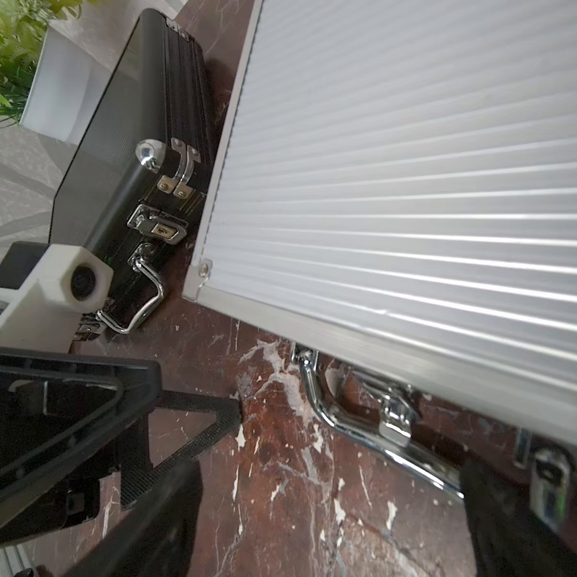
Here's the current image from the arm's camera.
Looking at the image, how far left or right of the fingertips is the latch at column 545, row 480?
Right: 7.0 centimetres

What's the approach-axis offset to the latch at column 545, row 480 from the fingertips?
0.6 centimetres

